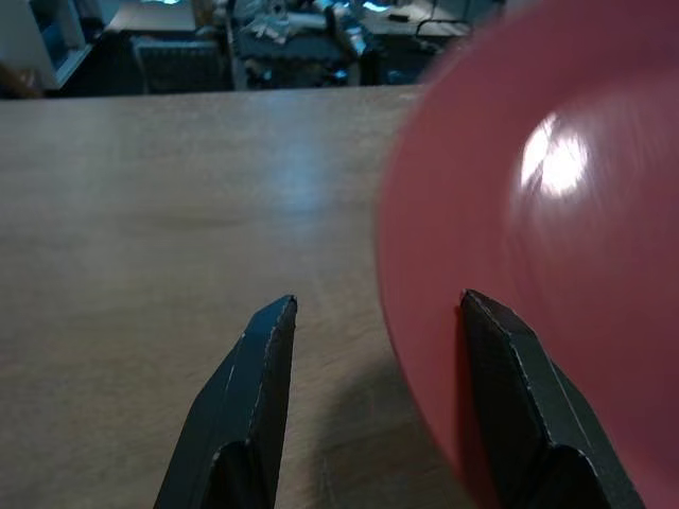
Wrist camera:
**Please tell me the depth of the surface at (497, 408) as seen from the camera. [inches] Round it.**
3 in

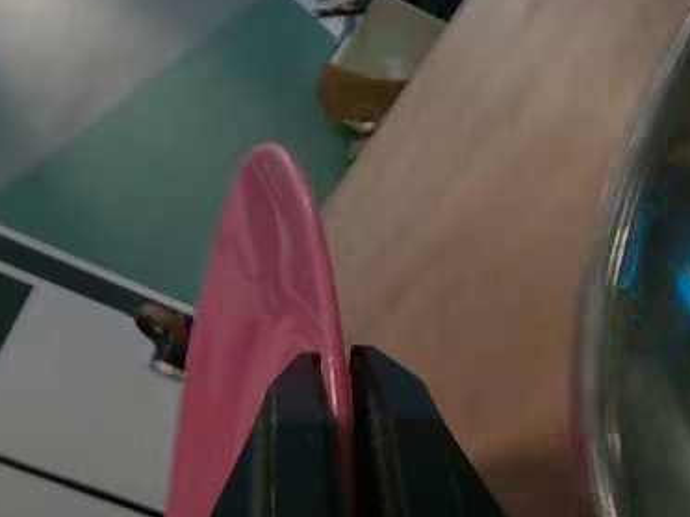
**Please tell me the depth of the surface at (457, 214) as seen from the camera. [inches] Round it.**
16 in

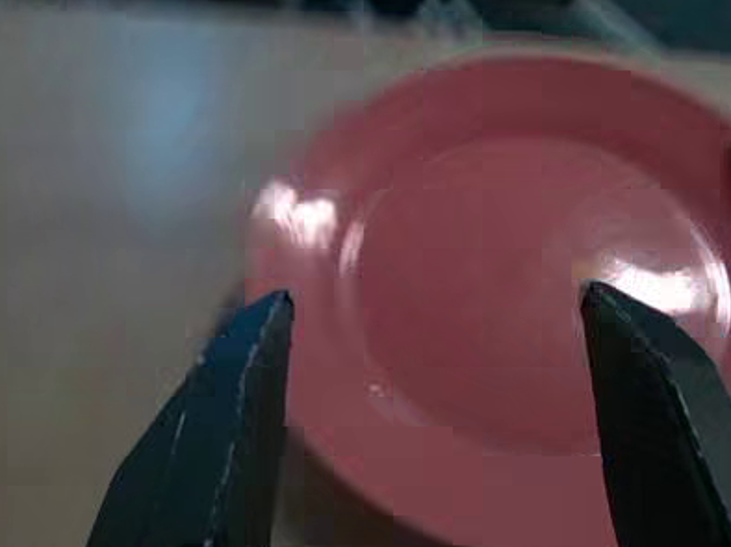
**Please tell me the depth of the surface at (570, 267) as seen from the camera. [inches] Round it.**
11 in

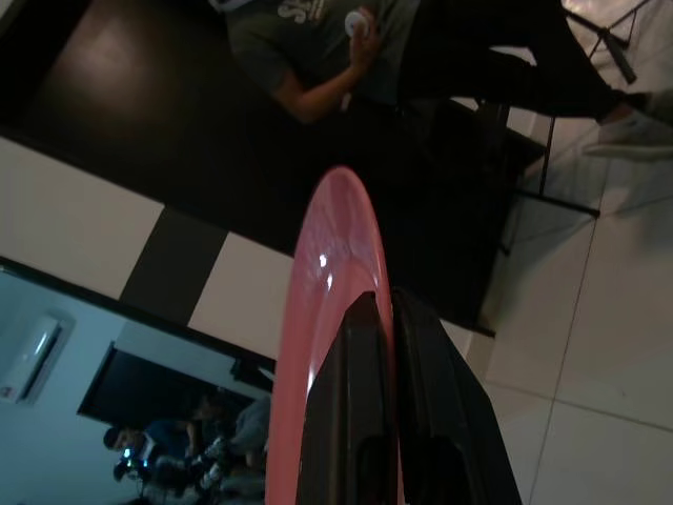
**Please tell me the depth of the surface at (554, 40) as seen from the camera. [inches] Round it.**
41 in

